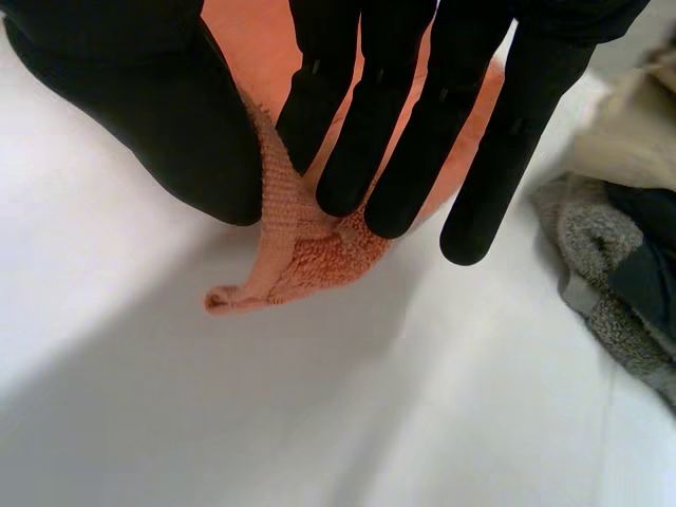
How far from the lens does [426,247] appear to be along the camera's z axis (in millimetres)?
226

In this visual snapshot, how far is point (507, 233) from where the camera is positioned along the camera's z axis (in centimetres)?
25.2

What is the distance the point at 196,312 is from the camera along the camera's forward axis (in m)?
0.172
